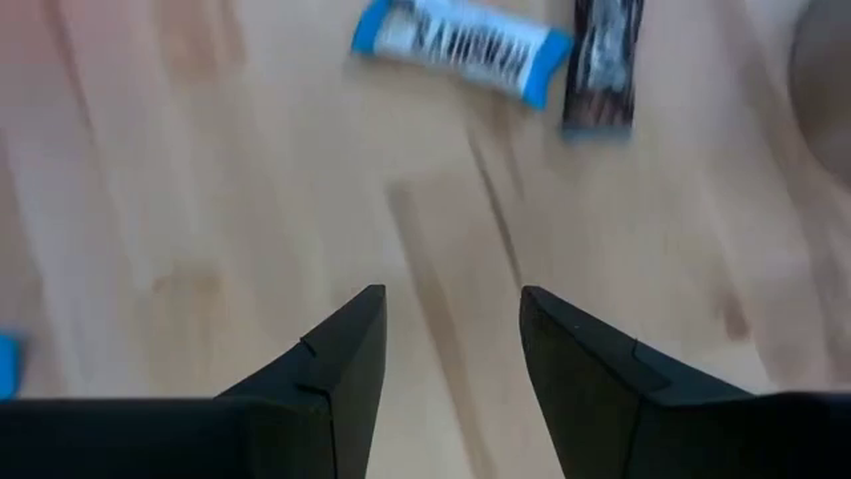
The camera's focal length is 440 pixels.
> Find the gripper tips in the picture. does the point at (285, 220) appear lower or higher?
higher
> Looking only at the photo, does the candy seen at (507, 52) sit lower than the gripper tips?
no
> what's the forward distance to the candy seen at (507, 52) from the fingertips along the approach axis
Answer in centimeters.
10.0 centimetres
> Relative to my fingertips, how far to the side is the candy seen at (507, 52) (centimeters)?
2.4 centimetres to the right
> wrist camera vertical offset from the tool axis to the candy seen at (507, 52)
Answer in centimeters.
6.4 centimetres up
